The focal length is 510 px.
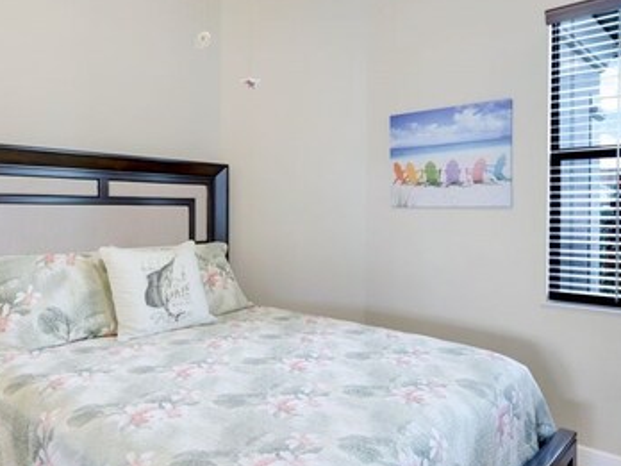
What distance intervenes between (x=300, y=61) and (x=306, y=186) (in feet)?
2.75

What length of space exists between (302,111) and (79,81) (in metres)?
1.35

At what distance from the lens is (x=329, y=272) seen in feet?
11.3

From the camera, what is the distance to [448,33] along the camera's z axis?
295 cm

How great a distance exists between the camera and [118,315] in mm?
2306

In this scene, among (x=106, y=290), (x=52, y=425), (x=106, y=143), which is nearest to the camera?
(x=52, y=425)

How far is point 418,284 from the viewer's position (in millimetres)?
3165

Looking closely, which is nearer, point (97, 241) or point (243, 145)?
point (97, 241)

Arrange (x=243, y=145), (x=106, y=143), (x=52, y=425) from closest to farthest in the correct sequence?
(x=52, y=425), (x=106, y=143), (x=243, y=145)

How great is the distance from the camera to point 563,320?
2.58 meters

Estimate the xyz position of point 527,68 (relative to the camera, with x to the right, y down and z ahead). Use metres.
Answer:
(1.16, -0.88, 2.63)

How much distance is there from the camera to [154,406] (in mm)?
1514

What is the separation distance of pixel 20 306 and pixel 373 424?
155cm

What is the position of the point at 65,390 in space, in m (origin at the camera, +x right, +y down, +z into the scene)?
(-0.75, 0.48, 1.63)

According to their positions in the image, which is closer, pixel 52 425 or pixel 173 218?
pixel 52 425

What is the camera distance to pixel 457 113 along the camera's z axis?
2.91m

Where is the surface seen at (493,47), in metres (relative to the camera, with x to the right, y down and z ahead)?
(1.02, -1.04, 2.77)

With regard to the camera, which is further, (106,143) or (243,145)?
(243,145)

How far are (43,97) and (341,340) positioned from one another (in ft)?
6.31

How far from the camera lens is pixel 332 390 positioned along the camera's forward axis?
1637 millimetres

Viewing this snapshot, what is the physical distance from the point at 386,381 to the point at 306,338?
0.61 meters

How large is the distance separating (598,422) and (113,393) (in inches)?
88.5

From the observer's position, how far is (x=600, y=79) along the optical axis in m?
2.45
